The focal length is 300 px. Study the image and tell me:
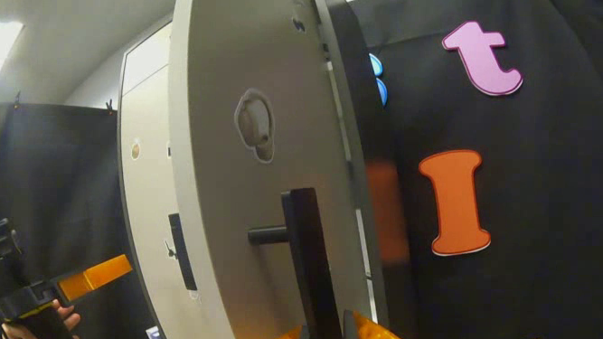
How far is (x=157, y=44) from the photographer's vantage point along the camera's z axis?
1.017 ft

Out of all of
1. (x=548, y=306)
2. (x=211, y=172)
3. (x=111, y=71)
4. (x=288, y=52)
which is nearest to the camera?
(x=211, y=172)

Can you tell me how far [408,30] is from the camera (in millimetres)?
433

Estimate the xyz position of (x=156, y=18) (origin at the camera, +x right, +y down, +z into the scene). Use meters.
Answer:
(-1.330, -1.610, 2.082)

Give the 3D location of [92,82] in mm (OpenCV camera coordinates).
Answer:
(-2198, -1114, 2351)

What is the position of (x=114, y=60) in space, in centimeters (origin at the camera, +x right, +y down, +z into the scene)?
(-180.2, -125.5, 219.0)

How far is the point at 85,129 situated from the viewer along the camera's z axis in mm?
905

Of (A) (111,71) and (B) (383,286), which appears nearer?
(B) (383,286)

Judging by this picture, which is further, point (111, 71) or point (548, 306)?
point (111, 71)

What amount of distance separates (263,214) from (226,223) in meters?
0.018

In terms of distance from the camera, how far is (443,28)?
0.402m

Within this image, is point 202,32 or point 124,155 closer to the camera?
point 202,32

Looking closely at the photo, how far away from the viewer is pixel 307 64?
161mm

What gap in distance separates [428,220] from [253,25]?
405mm

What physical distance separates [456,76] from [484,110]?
3.02 inches

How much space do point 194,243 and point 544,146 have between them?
47.1 cm

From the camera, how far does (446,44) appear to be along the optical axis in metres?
0.400

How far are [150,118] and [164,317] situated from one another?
0.920 feet

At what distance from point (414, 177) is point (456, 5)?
1.220ft

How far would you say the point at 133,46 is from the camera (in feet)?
1.135

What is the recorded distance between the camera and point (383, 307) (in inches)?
7.00

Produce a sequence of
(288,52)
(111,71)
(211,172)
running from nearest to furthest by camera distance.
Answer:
(211,172) → (288,52) → (111,71)

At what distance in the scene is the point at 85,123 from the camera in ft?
2.978
